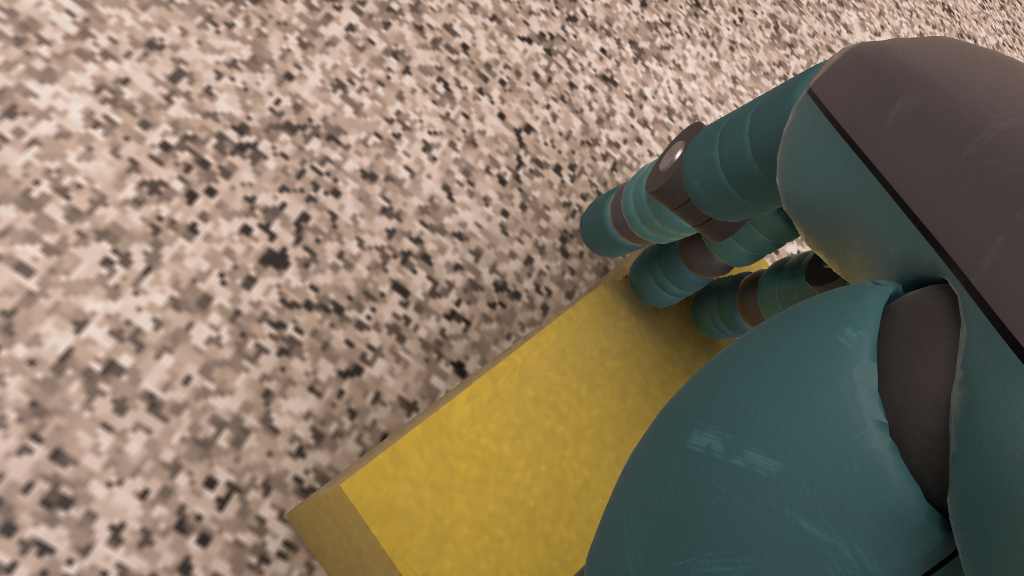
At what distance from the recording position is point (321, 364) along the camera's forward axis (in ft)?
0.615

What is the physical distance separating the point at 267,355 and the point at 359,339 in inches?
0.80

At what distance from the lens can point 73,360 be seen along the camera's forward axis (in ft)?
0.531

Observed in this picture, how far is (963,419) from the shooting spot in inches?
2.76

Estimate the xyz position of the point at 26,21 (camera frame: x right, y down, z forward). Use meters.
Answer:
(-0.093, -0.051, 0.181)

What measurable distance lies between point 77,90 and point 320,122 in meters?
0.050

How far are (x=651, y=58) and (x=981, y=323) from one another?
0.228m

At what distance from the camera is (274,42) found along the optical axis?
0.211m

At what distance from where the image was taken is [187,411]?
16.9cm

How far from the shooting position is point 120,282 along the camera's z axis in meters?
0.171

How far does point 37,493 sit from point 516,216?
12.3 centimetres

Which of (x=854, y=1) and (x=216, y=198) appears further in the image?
(x=854, y=1)

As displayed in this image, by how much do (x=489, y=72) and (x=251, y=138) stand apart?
0.238 feet

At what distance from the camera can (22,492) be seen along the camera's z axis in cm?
15.0

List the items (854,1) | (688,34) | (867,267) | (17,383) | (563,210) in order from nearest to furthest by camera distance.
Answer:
(867,267), (17,383), (563,210), (688,34), (854,1)

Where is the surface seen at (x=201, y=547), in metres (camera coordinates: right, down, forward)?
(-0.053, 0.045, 0.162)

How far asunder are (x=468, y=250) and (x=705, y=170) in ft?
0.258

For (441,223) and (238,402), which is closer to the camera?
(238,402)

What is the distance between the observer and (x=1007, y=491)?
6.4cm

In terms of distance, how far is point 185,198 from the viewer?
7.28 inches

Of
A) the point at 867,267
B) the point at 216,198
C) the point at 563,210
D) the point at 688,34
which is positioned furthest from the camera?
the point at 688,34

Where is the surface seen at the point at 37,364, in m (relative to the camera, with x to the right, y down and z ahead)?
(-0.080, 0.013, 0.158)

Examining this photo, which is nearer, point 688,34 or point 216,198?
point 216,198
